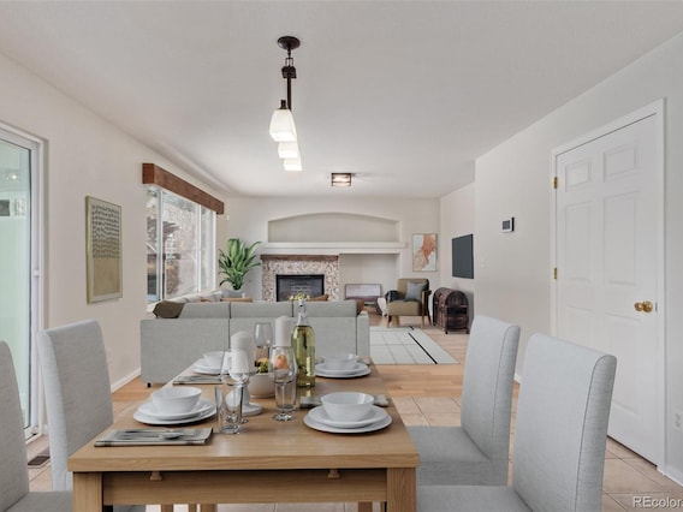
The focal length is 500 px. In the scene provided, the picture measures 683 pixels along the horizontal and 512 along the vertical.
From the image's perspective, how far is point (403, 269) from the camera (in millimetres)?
9800

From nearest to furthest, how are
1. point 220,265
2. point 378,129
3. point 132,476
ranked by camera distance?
1. point 132,476
2. point 378,129
3. point 220,265

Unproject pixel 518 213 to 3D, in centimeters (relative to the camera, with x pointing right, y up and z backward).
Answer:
(169, 41, -484)

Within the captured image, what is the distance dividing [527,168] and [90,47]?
366cm

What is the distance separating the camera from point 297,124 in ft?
14.7

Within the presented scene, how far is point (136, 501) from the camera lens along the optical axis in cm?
115

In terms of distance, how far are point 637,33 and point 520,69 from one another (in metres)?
0.67

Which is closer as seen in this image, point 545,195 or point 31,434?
point 31,434

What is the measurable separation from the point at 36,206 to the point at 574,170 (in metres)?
3.85

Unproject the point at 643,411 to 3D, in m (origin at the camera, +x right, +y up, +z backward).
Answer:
(1.78, -0.92, -3.02)

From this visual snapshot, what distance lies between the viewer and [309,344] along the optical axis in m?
1.78

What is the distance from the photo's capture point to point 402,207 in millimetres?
9761

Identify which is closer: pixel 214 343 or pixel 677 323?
pixel 677 323

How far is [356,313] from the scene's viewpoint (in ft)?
15.3

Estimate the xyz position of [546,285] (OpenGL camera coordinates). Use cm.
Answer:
(171, -25, -426)

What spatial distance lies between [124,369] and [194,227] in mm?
3183

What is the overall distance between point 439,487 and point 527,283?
3.41 m

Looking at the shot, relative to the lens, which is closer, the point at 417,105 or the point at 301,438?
the point at 301,438

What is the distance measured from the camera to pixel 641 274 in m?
3.02

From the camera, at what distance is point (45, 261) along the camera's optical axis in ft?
11.1

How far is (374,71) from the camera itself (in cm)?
324

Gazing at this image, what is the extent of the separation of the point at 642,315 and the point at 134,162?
4.52 meters

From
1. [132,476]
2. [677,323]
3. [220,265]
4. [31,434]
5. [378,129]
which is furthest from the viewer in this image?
[220,265]
